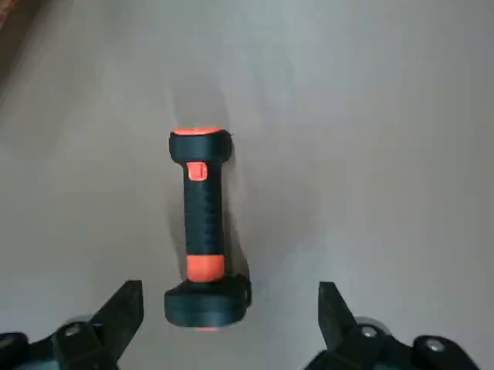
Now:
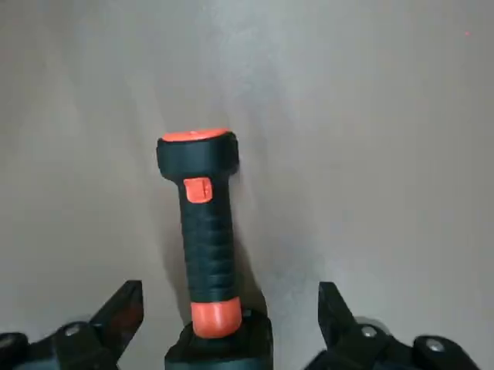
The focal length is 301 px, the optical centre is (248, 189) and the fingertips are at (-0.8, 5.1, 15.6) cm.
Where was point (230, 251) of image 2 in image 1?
[219, 218]
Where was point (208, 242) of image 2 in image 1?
[202, 210]
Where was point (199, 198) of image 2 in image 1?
[197, 177]
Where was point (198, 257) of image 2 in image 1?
[194, 220]
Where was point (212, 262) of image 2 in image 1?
[204, 224]
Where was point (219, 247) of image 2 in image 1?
[211, 215]
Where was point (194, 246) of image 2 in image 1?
[192, 212]
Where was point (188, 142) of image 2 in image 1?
[192, 135]
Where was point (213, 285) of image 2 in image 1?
[204, 242]
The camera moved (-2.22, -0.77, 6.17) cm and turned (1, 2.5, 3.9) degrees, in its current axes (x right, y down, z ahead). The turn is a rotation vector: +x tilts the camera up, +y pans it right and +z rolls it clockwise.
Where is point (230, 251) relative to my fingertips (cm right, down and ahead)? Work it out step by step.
Match in image 1: (219, 218)
Lens distortion: small
With the camera's turn undone = (219, 218) rotated by (-1, -2.5, -3.9) degrees = (208, 226)
Disparity in y = 226 - 251 = -25 px
Pixels from centre = 226 - 189 = 37 px
Depth = (focal length * move down - pixels from centre * move ahead) / disparity = (301 * (-0.77) - 37 * 6.17) / (-25) = (-231.77 - 228.29) / (-25) = -460.06 / (-25) = 18.4 cm
Right of the camera = (x - centre x) * depth / focal length = (230 - 248) * 18.4 / 301 = -1.1 cm
Down from the camera = (y - centre y) * depth / focal length = (251 - 189) * 18.4 / 301 = 3.8 cm
Offset = (right, down, depth) - fingertips = (-1.1, 3.8, 18.4) - (-0.8, 5.1, 15.6) = (-0.3, -1.3, 2.8) cm
Between the fingers? no
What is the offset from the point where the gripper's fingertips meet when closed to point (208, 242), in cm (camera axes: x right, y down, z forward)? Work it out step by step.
Match in image 1: (202, 210)
Lens distortion: small
With the camera's turn undone = (202, 210) rotated by (-1, -2.5, -3.9) degrees = (190, 219)
Disparity in y = 219 - 242 = -23 px
Pixels from centre = 219 - 189 = 30 px
Depth = (focal length * move down - pixels from centre * move ahead) / disparity = (301 * (-0.77) - 30 * 6.17) / (-23) = (-231.77 - 185.1) / (-23) = -416.87 / (-23) = 18.1 cm
Right of the camera = (x - centre x) * depth / focal length = (208 - 248) * 18.1 / 301 = -2.4 cm
Down from the camera = (y - centre y) * depth / focal length = (242 - 189) * 18.1 / 301 = 3.2 cm
Offset = (right, down, depth) - fingertips = (-2.4, 3.2, 18.1) - (-0.8, 5.1, 15.6) = (-1.6, -1.9, 2.5) cm
Between the fingers? no
